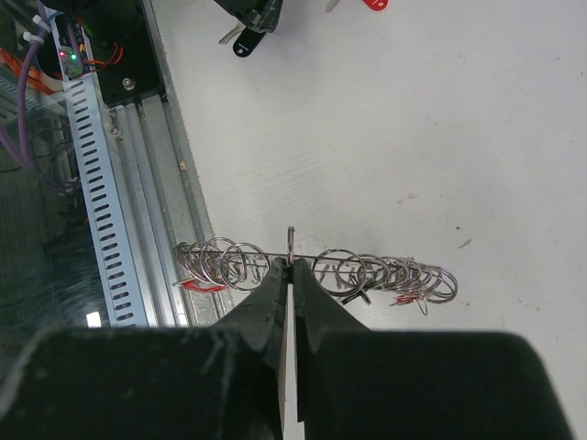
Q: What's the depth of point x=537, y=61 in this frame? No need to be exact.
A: Approx. 37cm
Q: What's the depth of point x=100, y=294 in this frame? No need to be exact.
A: Approx. 37cm
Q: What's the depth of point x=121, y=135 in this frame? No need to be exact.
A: Approx. 40cm
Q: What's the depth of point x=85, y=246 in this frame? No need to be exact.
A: Approx. 38cm
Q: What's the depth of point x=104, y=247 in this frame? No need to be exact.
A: Approx. 38cm
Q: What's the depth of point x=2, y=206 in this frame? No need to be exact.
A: Approx. 78cm
